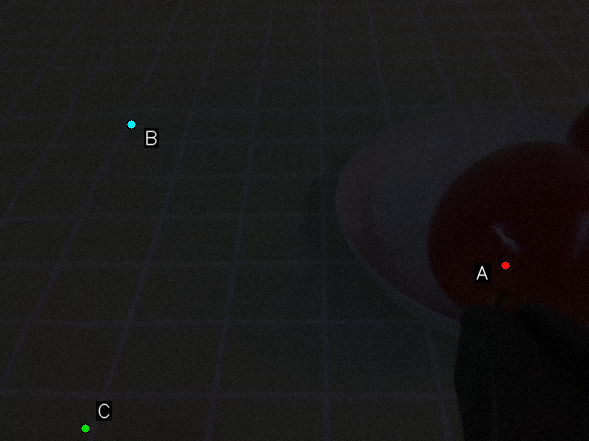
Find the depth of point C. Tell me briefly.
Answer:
The depth at point C is 238 millimeters.
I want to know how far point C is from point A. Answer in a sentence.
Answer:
The distance separating point C and point A is roughly 185 millimeters.
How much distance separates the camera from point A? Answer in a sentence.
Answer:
Along the camera's viewing axis, point A is 217 millimeters out.
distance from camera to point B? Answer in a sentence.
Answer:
The estimated depth of point B from the camera is 419 millimeters.
